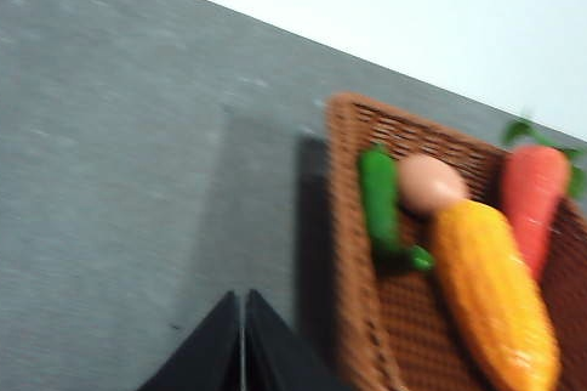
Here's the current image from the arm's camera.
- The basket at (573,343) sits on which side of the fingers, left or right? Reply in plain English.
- To line up with the basket at (573,343), the gripper must shift right.
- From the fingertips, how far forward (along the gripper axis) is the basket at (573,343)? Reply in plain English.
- The forward distance from the fingertips along the gripper's pointing direction to the basket at (573,343) is 16.5 cm.
